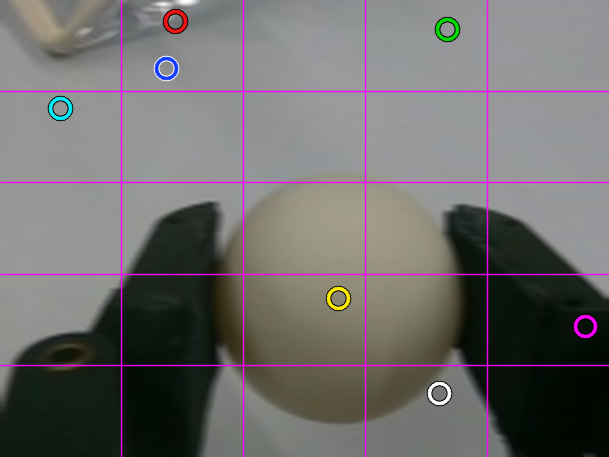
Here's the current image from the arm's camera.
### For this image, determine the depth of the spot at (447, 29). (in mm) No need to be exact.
It's about 247 millimetres away.

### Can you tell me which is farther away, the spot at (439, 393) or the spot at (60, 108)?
The spot at (60, 108) lies farther out.

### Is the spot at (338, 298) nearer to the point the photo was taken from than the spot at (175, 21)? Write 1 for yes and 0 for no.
1

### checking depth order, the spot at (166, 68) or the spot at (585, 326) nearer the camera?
Closer: the spot at (585, 326)

